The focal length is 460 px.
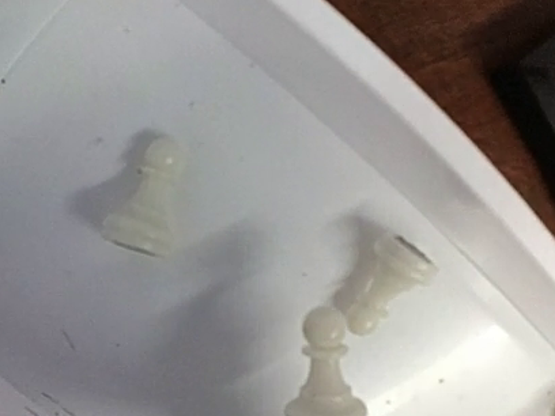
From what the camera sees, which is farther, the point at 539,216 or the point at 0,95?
the point at 539,216

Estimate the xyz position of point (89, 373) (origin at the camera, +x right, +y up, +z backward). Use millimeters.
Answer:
(-46, -39, -100)

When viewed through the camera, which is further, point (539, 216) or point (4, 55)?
point (539, 216)

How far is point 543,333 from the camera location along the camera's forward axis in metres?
0.112

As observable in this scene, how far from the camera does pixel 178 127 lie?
0.100m

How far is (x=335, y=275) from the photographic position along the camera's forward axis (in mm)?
106

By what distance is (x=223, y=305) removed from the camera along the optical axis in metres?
0.103

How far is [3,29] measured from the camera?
0.082m

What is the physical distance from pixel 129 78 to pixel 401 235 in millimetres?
74

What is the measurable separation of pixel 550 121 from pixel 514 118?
0.014m

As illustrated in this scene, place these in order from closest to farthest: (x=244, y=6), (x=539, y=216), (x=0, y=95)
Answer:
(x=244, y=6) → (x=0, y=95) → (x=539, y=216)

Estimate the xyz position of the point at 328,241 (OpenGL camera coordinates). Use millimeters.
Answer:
(12, -8, -105)

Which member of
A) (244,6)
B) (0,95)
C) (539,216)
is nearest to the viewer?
(244,6)

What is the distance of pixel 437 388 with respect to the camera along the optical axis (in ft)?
0.366

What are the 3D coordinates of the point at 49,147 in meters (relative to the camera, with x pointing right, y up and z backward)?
(-0.052, 0.015, -0.096)

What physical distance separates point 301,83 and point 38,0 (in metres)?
0.061

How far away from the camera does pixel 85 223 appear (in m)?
0.098

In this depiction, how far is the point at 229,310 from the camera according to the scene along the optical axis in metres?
0.103

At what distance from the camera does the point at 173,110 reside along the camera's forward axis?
0.327 feet

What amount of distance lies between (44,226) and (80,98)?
0.030 m

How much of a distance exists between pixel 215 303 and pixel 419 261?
0.047m

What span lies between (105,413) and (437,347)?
3.42 inches

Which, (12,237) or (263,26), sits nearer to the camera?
(263,26)
